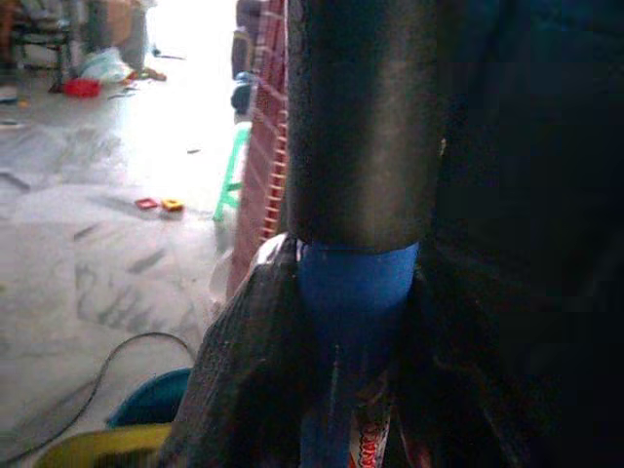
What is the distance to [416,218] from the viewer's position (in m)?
0.064

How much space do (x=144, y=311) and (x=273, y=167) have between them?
2.507ft

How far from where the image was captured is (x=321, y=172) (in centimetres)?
6.0

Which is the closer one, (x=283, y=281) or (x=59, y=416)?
(x=283, y=281)

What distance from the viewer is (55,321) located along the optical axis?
1.061 metres

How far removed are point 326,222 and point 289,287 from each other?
0.61 inches

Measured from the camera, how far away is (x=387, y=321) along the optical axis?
0.068 meters

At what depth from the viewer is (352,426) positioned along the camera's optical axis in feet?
0.253

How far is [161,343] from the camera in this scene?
1063mm

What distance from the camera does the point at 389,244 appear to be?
0.210ft

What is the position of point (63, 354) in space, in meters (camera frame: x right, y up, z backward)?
(-0.616, -0.308, -0.985)

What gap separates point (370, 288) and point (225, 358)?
0.084ft

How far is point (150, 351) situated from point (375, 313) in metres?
1.104

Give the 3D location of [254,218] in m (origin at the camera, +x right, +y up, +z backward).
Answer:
(-0.101, 0.019, -0.700)

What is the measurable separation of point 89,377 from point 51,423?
0.377 feet

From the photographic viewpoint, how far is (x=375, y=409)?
0.251 ft

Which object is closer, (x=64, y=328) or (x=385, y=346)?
(x=385, y=346)

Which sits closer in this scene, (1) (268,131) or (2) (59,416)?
(1) (268,131)

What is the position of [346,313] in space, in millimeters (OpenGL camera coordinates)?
(6, -14, -65)

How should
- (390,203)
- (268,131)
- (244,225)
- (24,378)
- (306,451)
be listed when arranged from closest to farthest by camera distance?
(390,203) < (306,451) < (268,131) < (244,225) < (24,378)

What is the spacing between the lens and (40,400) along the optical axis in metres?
0.887

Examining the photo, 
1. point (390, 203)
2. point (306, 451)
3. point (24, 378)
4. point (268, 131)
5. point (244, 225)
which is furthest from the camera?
point (24, 378)
